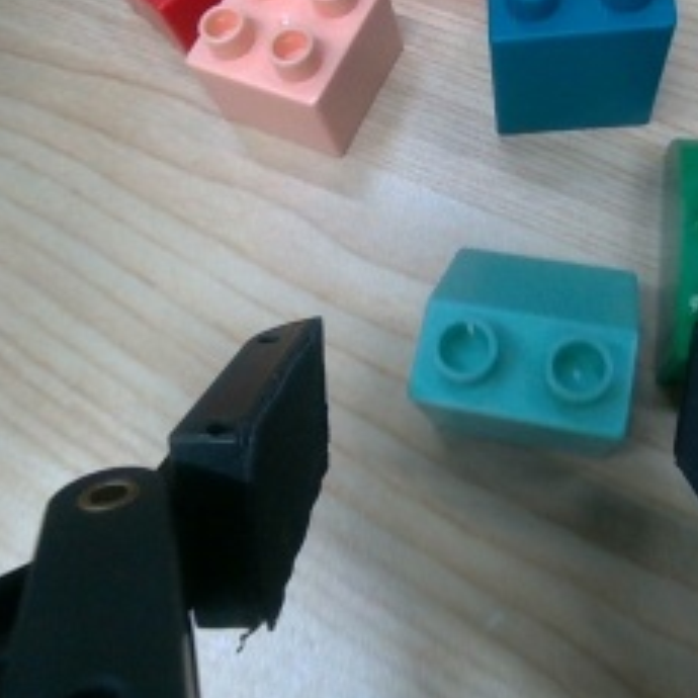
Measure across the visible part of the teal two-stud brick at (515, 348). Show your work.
Physical span ≈ 3.2 cm
Endpoints: (419, 335), (636, 366)
Span in pixels = sqrt((636 - 419)^2 + (366 - 335)^2) = 219 px
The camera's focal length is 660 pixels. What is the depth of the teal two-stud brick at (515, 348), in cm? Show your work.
Distance = focal length * physical span / span in pixels = 660 * 3.2 / 219 = 9.6 cm
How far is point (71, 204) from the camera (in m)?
0.15
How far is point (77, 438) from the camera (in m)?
0.13
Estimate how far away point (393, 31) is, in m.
0.14
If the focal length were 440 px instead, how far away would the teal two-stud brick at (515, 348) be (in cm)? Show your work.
Distance = focal length * physical span / span in pixels = 440 * 3.2 / 219 = 6.4 cm
